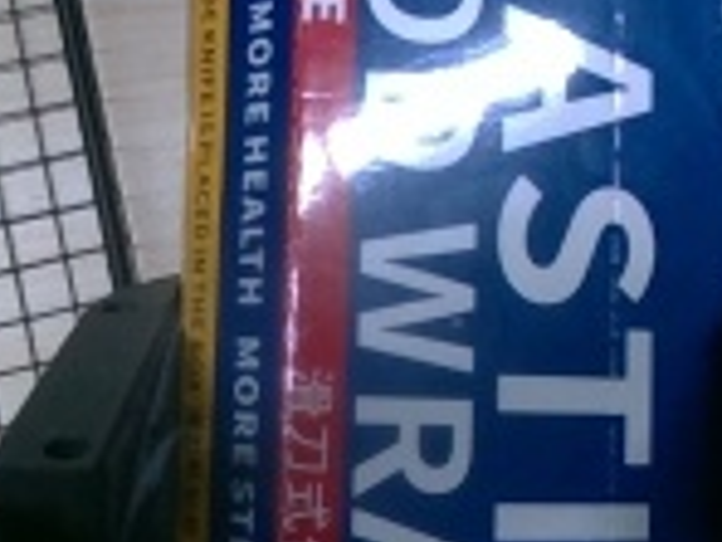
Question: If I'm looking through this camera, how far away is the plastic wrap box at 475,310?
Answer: 3.5 in

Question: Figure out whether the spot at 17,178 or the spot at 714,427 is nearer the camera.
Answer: the spot at 714,427

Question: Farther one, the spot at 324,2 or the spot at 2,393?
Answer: the spot at 2,393

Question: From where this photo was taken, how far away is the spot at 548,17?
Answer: 3.7 in

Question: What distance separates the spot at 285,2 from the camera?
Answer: 3.5 in

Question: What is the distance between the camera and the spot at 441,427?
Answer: 3.5 in

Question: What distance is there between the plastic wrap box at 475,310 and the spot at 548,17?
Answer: 1.1 in

